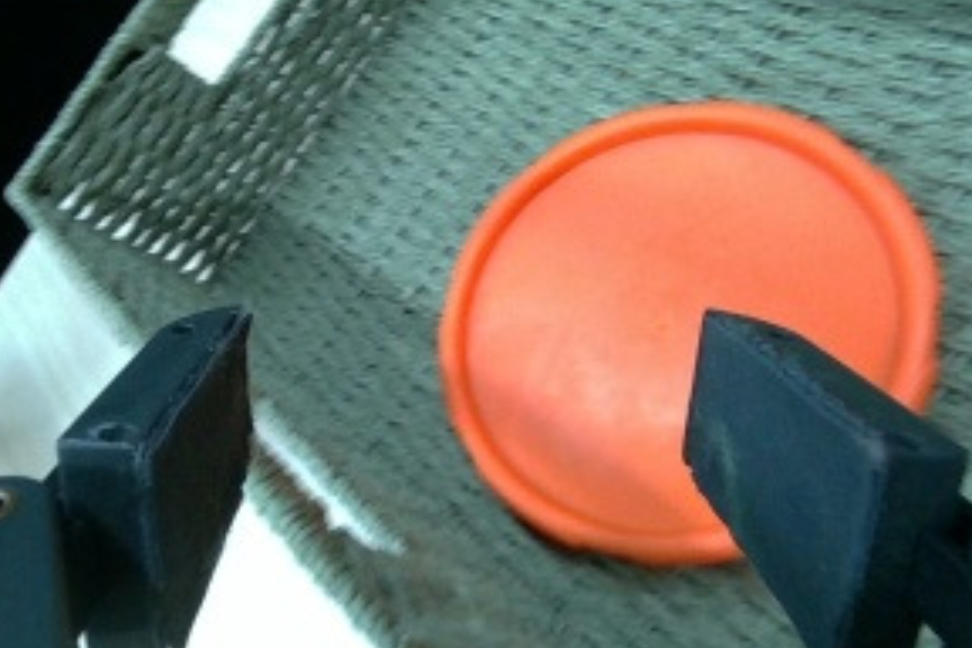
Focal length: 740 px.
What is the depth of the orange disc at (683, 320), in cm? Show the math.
True size: about 14.7 cm
Edge pixels: (487, 481), (873, 165)
Size in the image = sqrt((873 - 487)^2 + (481 - 165)^2) = 499 px
Depth = focal length * true size / size in the image = 740 * 14.7 / 499 = 21.8 cm
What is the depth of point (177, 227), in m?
0.355
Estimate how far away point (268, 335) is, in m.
0.352
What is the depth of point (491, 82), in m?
0.330
